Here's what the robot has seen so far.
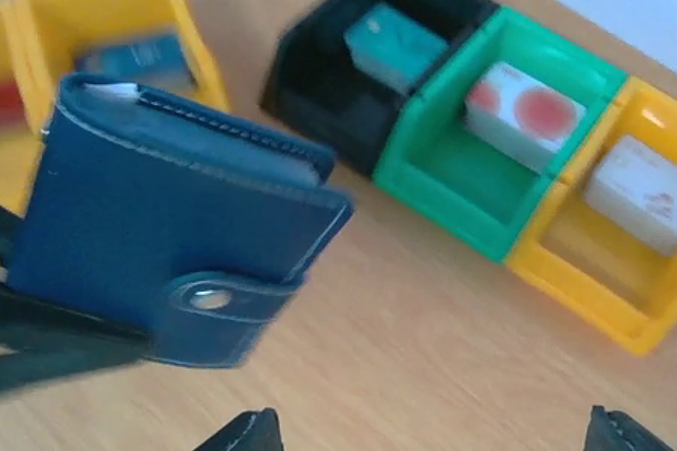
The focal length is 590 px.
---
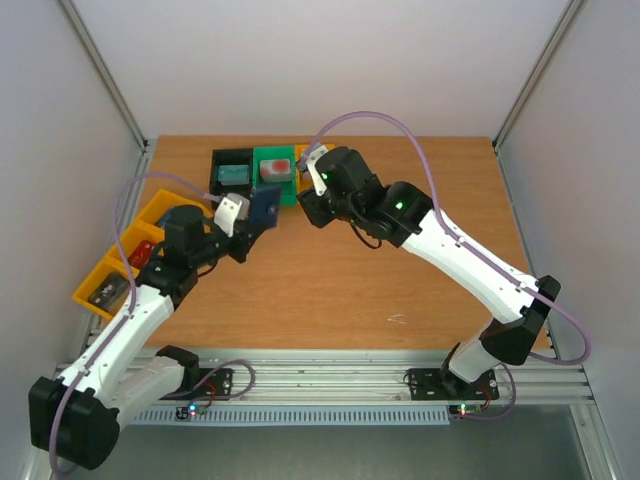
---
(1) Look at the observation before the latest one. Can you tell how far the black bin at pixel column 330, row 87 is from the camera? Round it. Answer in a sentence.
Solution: The black bin at pixel column 330, row 87 sits about 54 centimetres away.
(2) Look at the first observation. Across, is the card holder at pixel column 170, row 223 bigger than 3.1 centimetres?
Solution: yes
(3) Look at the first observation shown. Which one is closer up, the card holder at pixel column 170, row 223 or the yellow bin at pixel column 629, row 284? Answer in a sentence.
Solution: The closer one is the card holder.
